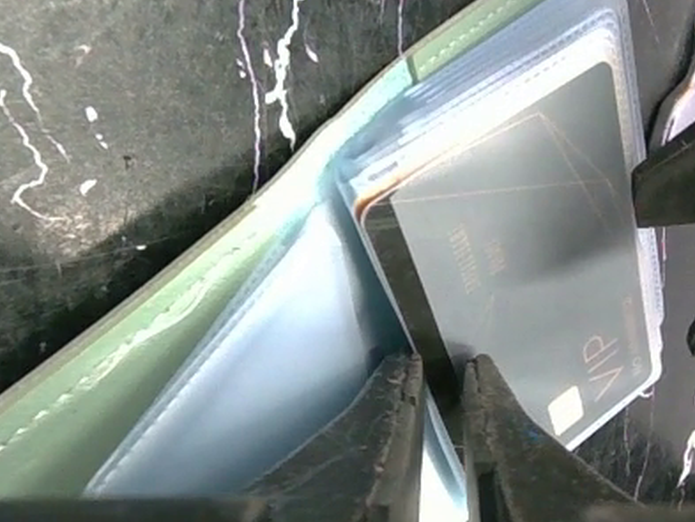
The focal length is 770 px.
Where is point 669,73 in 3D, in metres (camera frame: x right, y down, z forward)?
(0.094, -0.055, 0.213)

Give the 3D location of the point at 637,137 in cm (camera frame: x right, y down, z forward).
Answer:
(6.0, -2.6, 15.2)

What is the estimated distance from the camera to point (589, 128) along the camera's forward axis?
0.141 metres

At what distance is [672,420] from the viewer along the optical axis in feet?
0.897

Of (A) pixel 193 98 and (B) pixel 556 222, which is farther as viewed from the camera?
(B) pixel 556 222

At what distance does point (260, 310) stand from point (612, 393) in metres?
0.101

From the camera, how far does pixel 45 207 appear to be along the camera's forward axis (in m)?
0.101

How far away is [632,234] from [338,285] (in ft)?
0.238

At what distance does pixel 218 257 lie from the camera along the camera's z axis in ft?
0.365

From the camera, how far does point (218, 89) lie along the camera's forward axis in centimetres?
11.4

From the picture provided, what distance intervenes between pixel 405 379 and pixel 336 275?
0.067ft

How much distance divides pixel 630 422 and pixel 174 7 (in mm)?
202

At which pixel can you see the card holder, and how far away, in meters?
(71, 404), 0.101 meters

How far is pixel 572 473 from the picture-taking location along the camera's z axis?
0.274ft

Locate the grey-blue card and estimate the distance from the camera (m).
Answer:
(529,271), 0.147 m

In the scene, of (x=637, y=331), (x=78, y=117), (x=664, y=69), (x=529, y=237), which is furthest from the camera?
(x=664, y=69)

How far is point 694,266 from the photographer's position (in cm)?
25.8

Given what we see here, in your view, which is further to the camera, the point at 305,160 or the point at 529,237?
the point at 529,237

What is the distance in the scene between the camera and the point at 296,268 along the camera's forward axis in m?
0.119
